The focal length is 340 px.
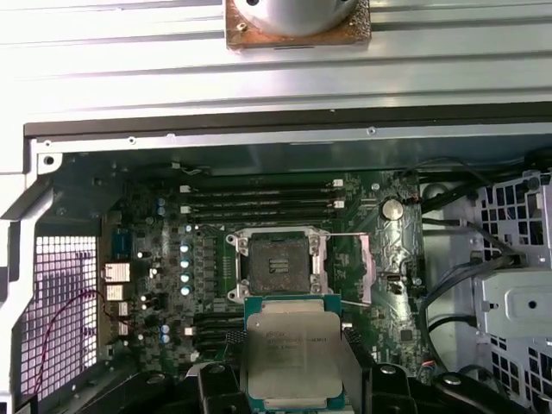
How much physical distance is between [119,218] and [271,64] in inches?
8.91

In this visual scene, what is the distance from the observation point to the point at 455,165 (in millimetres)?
333

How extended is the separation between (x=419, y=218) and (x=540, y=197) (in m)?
0.100

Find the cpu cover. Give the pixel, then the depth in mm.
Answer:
(351,266), 336 mm

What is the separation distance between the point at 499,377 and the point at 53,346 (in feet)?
1.267

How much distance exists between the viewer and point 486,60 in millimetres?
366

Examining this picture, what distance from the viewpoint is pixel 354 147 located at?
0.251 metres

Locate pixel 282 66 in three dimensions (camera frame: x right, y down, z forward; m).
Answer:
(0.009, -0.157, 0.373)

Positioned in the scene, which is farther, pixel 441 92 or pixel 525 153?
pixel 441 92

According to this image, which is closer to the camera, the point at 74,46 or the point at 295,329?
the point at 295,329

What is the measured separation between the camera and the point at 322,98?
370 millimetres

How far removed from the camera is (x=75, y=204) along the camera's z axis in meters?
0.247

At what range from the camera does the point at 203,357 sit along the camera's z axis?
32.9 centimetres

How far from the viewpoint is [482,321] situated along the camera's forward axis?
0.255m

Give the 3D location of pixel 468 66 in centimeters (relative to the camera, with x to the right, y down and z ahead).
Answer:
(21.0, -15.5, 36.6)

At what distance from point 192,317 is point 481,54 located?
1.347 ft

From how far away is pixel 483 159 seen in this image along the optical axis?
1.029ft

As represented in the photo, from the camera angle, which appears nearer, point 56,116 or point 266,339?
point 266,339
